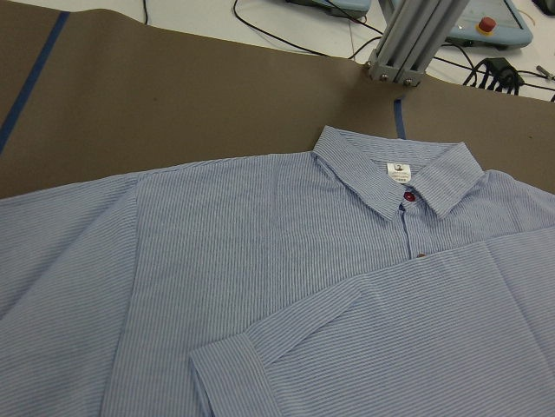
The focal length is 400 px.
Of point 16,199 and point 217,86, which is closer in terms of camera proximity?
point 16,199

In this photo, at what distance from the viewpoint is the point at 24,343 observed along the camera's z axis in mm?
274

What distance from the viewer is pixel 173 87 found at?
0.432 meters

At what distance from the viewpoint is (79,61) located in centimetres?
42.3

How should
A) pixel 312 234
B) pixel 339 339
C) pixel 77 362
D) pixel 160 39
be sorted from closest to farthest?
1. pixel 77 362
2. pixel 339 339
3. pixel 312 234
4. pixel 160 39

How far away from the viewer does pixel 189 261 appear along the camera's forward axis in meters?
0.331

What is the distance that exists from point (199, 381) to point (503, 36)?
837 millimetres

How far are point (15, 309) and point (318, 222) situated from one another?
251 millimetres

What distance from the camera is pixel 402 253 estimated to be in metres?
0.379

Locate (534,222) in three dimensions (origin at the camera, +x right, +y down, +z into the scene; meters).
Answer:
(0.279, 0.017, 0.436)

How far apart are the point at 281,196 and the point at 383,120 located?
0.176m

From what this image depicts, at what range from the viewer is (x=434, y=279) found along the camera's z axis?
1.213 feet

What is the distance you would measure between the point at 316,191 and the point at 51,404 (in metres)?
0.271

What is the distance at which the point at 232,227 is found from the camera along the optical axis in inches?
13.99

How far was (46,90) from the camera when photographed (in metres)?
0.394

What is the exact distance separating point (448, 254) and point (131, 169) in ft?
1.019

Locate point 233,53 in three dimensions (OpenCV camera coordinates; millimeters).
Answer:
(-54, -184, 481)

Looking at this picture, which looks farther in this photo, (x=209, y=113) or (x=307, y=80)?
(x=307, y=80)

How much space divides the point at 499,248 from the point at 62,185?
0.417 metres

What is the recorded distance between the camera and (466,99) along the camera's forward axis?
1.731 feet

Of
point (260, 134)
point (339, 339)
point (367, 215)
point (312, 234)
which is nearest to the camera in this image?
point (339, 339)

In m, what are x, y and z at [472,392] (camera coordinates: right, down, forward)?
(0.153, 0.146, 0.316)

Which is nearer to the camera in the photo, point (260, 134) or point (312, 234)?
point (312, 234)
